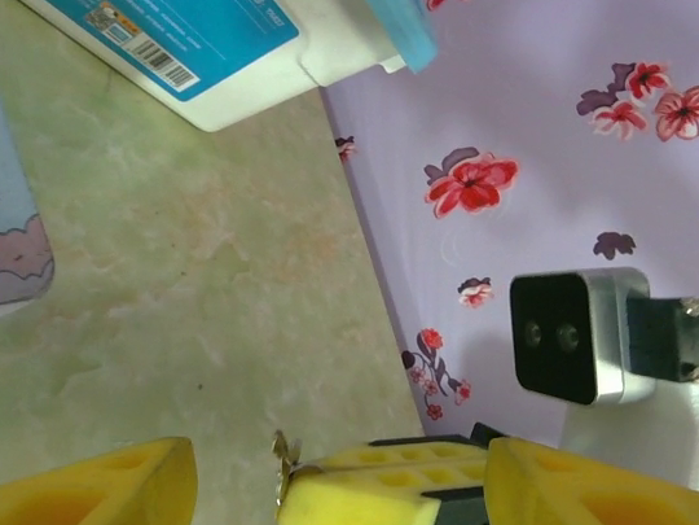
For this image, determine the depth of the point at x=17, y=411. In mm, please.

Roughly 203 millimeters from the viewpoint.

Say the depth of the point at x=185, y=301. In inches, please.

The depth is 12.4 inches.

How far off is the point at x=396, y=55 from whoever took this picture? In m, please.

I'd estimate 0.326 meters.

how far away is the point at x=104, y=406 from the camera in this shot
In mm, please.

Close to 239 millimeters.

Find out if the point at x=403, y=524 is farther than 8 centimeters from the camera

Yes

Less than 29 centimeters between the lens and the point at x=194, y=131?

No

